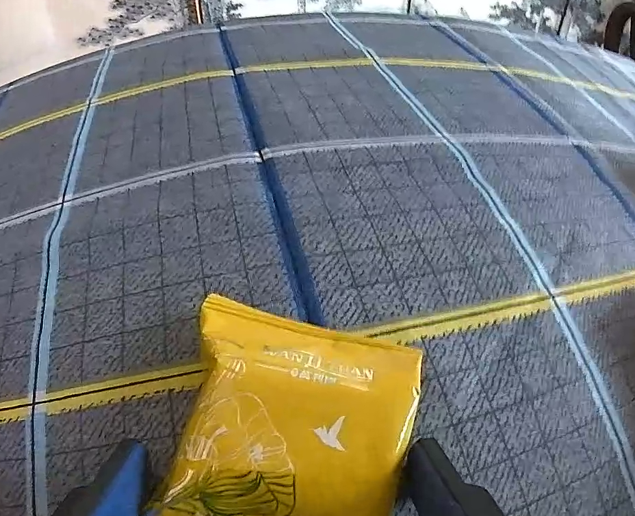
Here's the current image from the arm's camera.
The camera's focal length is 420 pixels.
Query: Which is the far one, the point at column 369, row 426 or the point at column 182, row 372?
Result: point at column 182, row 372
Query: Which is further into the scene, the point at column 166, row 391 or the flat yellow foil snack packet near column 281, row 471?
Result: point at column 166, row 391
Query: What's the front-to-back distance from the point at column 545, row 167 to the point at column 406, row 38, relative to the camera? Report lengths in centimeters. Just the number.
Result: 12
Query: Range to the point at column 91, row 441? Report lengths in centimeters. Just the number.
Result: 11
